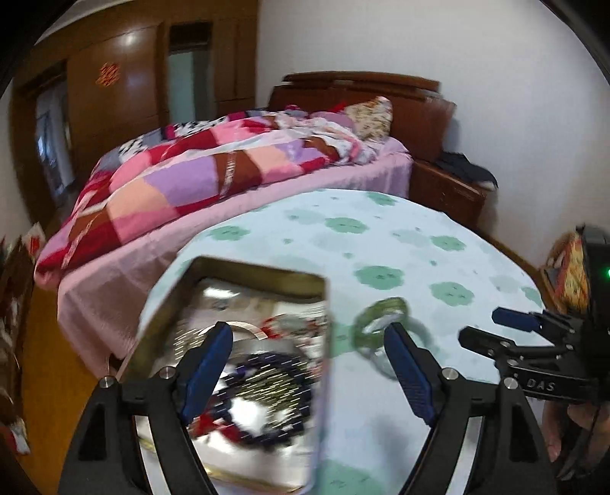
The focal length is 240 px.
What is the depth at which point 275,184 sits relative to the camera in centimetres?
87.0

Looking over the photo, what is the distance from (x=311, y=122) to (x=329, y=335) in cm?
138.3

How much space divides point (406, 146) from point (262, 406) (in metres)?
1.68

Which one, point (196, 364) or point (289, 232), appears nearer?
point (196, 364)

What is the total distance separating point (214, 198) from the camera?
0.73 meters

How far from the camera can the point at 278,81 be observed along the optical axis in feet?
7.59

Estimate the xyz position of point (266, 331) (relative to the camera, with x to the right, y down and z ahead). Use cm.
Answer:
(-3.9, 6.6, 21.7)

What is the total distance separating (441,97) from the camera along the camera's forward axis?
45.43 inches

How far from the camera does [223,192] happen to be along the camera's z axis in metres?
0.74

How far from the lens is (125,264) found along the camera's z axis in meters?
0.54

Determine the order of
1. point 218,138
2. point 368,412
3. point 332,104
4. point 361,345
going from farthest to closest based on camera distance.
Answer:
1. point 332,104
2. point 218,138
3. point 361,345
4. point 368,412

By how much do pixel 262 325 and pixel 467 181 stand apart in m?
1.47

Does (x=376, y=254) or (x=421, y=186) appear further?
(x=421, y=186)

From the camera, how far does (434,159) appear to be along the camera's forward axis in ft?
4.19

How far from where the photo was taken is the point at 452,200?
1184 mm

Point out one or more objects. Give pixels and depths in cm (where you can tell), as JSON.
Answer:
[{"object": "open rectangular tin", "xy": [244, 343], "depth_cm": 19.9}, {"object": "dark bead bracelet", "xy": [267, 396]}]

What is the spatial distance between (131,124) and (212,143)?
2219 mm

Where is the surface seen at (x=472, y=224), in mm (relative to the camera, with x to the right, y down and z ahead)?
(977, -225, 1121)
